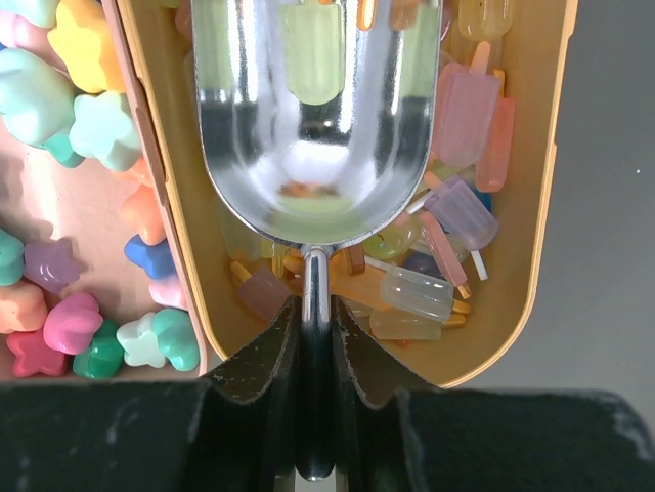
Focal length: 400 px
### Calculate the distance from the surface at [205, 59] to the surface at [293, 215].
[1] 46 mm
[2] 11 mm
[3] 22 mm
[1] 46 mm

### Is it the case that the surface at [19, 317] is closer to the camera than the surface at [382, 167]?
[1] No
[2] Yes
[1] No

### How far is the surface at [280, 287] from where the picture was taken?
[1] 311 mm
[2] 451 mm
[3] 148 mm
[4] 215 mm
[3] 148 mm

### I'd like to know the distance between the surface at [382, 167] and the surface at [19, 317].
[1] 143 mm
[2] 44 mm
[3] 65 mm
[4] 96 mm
[1] 143 mm

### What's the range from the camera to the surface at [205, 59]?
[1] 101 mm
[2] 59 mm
[1] 101 mm

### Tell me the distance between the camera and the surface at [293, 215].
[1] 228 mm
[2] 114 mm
[2] 114 mm

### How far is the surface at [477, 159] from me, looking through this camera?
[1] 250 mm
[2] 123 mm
[2] 123 mm

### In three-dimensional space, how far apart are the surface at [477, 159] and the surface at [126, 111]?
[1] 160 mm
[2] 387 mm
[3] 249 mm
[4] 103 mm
[4] 103 mm

